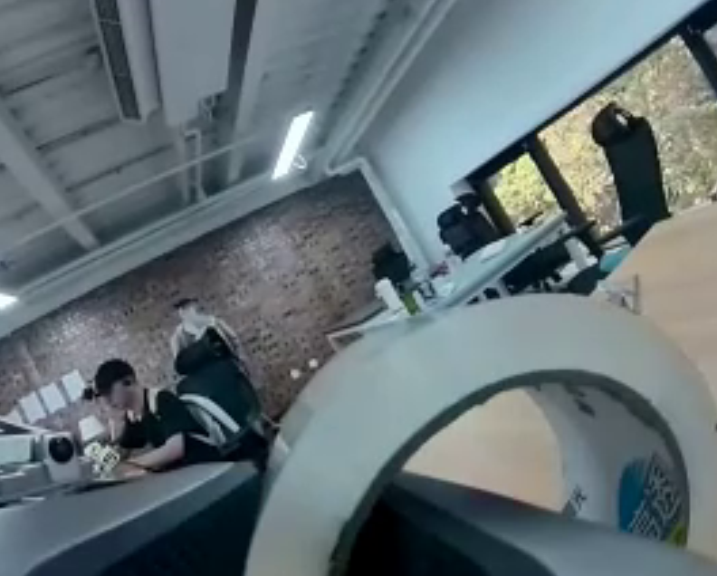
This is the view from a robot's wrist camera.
depth reading for the spot at <262, 224> ... 486cm
depth reading for the spot at <210, 196> ... 441cm
depth reading for the spot at <297, 327> ... 478cm
depth reading for the spot at <520, 33> ... 277cm
depth reading for the spot at <308, 199> ... 511cm
depth reading for the spot at <566, 137> ... 314cm
